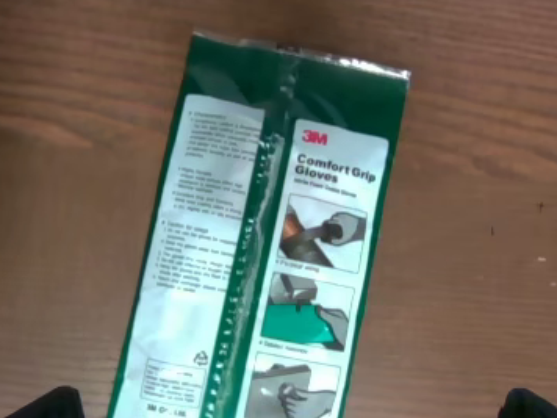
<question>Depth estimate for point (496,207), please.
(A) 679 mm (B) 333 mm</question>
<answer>B</answer>
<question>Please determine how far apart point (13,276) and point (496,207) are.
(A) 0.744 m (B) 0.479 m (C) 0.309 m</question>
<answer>C</answer>
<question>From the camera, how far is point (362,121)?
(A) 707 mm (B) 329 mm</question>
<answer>B</answer>
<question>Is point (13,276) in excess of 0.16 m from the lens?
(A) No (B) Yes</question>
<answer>B</answer>
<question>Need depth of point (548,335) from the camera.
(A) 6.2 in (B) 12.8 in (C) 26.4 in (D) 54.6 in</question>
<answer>B</answer>
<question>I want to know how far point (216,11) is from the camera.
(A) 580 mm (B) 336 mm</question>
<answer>B</answer>
